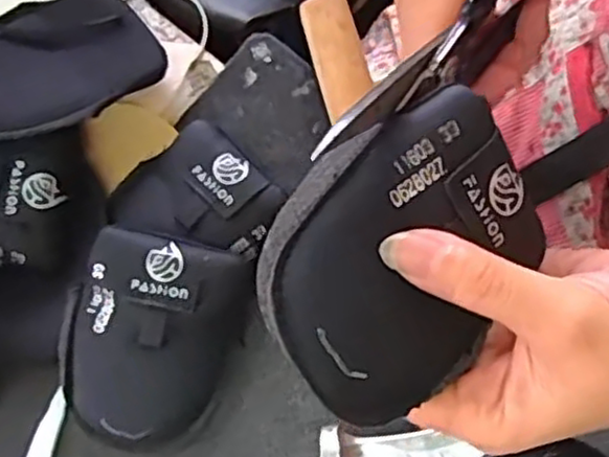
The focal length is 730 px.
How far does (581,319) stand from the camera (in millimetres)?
203

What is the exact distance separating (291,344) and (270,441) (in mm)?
167

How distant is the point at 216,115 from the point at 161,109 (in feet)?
0.09

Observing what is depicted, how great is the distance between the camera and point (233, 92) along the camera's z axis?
38.7cm

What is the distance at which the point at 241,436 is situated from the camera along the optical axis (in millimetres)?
347

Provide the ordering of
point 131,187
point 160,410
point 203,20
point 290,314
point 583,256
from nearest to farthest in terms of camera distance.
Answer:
point 290,314
point 583,256
point 160,410
point 131,187
point 203,20

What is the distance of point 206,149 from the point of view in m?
0.36

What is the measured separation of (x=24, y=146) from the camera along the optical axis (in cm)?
34.8

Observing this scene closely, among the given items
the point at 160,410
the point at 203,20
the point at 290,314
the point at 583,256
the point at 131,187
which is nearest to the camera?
the point at 290,314

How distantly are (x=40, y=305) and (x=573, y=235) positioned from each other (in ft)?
0.93

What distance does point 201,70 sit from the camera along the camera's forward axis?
1.350 ft

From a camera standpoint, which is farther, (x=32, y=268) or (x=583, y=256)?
(x=32, y=268)

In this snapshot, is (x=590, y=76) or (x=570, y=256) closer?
(x=570, y=256)

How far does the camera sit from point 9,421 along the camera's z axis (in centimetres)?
35.3

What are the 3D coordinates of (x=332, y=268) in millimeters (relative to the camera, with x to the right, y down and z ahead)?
(8, 11, 205)

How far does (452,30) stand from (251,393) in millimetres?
199

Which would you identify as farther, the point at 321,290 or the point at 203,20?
the point at 203,20

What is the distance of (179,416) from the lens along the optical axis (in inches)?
13.23

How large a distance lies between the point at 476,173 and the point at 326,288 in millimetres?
60

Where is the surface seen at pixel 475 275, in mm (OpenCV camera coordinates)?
(49, 13, 207)

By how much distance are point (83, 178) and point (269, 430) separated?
14.9cm

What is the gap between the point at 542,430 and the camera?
220mm

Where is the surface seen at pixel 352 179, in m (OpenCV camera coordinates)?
(0.014, -0.014, 0.211)
